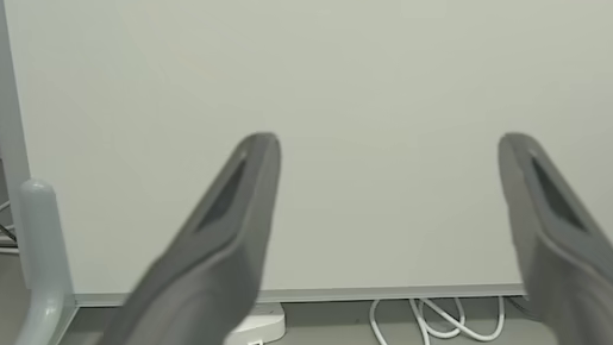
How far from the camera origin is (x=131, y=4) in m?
0.645

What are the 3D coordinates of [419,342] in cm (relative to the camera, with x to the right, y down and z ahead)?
(15.9, 23.9, 83.5)

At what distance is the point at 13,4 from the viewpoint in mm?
651

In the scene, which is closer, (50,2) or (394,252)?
(50,2)

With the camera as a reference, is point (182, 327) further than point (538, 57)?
No

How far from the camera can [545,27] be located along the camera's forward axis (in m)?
0.638

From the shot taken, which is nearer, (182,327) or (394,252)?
(182,327)

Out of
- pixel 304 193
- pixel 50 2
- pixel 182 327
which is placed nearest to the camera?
pixel 182 327

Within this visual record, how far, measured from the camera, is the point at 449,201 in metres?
0.750

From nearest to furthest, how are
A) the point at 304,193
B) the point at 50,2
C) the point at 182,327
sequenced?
1. the point at 182,327
2. the point at 50,2
3. the point at 304,193

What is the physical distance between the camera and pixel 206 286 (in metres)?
0.082

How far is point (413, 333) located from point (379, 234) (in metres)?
0.176

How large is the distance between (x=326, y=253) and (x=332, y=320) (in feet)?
0.474

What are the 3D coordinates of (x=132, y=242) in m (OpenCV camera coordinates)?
(-0.214, 0.085, 0.787)

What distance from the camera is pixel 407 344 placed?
32.77 inches

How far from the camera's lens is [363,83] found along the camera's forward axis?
2.221 feet

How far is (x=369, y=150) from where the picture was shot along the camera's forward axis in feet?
2.354

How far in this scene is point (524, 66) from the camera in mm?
660

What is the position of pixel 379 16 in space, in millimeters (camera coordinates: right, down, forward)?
(80, -176, 639)

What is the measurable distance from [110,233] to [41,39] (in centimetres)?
25.1

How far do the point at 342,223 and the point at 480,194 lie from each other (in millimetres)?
183

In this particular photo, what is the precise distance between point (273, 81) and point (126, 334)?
0.617m

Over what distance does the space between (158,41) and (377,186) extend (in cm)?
31.0
